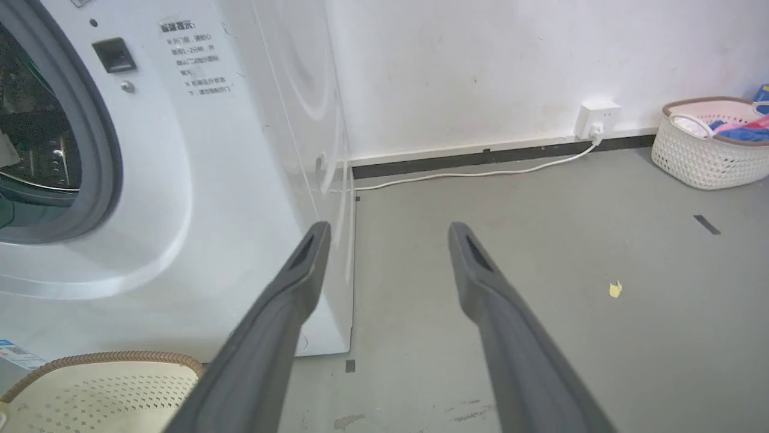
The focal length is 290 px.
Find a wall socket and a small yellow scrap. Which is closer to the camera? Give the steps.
Wall socket: pixel (599, 112), depth ≈ 76.3 cm
Small yellow scrap: pixel (615, 287), depth ≈ 54.9 cm
Compare the depths: 54.9 < 76.3
Answer: small yellow scrap
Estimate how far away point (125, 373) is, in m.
0.394
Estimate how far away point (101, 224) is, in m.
0.304
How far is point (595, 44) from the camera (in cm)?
68.3
